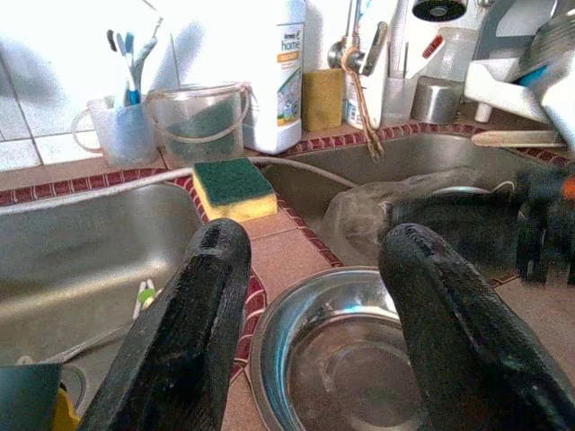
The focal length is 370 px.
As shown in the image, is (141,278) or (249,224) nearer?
(249,224)

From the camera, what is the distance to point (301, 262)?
11.98 inches

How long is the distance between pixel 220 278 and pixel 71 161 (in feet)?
1.660

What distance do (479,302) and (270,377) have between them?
0.165m

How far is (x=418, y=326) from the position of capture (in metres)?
0.082

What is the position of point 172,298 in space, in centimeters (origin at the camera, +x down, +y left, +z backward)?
(1.5, 2.1, -6.5)

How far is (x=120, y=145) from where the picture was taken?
443mm

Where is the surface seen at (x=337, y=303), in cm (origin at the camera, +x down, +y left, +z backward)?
(6.0, -3.0, -24.2)

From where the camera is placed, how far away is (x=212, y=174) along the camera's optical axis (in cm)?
39.3

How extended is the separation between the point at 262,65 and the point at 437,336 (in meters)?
0.433

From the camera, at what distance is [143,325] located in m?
0.064

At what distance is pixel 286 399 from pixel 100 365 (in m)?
0.300

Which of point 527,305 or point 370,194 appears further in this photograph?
point 370,194

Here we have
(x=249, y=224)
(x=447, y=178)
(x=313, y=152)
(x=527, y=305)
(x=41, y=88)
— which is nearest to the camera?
(x=527, y=305)

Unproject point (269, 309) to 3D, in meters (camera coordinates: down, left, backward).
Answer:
(0.061, 0.015, -0.228)

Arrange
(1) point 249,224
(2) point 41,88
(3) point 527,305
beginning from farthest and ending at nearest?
(2) point 41,88
(1) point 249,224
(3) point 527,305

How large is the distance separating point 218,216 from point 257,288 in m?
0.101

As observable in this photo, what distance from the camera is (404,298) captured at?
90 millimetres

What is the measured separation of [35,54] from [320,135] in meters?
0.380

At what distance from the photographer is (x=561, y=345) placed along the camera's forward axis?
0.228 meters

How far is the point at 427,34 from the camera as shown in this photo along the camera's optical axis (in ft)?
2.076

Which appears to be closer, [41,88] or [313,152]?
[41,88]

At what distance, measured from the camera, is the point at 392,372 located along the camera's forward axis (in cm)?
22.0
